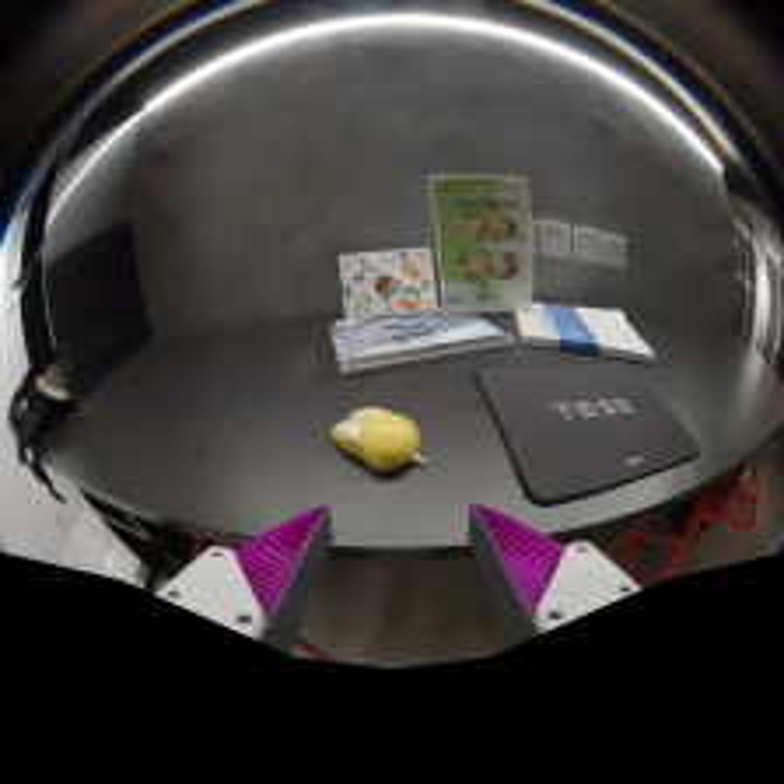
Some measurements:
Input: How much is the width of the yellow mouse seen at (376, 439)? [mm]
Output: 55 millimetres
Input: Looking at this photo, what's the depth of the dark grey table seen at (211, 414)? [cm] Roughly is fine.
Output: 39 centimetres
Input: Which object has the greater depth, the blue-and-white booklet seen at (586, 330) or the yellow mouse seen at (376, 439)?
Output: the blue-and-white booklet
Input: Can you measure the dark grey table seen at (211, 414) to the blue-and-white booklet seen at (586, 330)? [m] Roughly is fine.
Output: 0.68 metres
